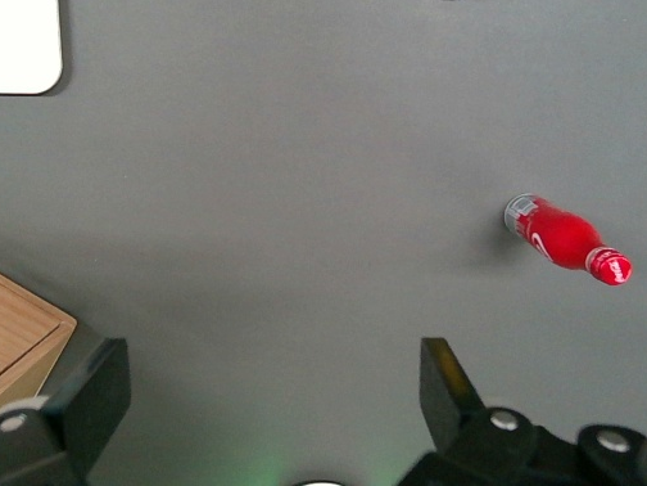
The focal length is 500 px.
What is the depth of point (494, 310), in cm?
60.2
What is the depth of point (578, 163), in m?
0.570
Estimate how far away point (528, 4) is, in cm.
54.2
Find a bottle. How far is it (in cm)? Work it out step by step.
Pixel: (564, 235)
Edge pixels: (556, 264), (579, 218)
Apparent size = sqrt((579 - 556)^2 + (264 - 218)^2) = 51 px
Physical size ≈ 5.0 cm
Distance from the camera = focal length * physical size / apparent size = 500 * 5.0 / 51 = 49.0 cm
